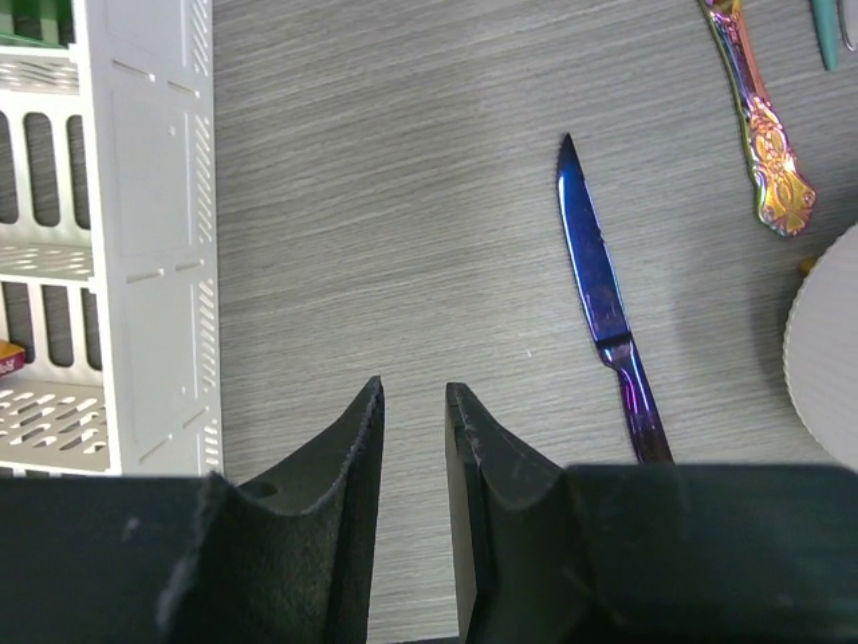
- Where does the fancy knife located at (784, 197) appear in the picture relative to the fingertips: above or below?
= Above
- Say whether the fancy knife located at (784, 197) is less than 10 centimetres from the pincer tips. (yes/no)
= No
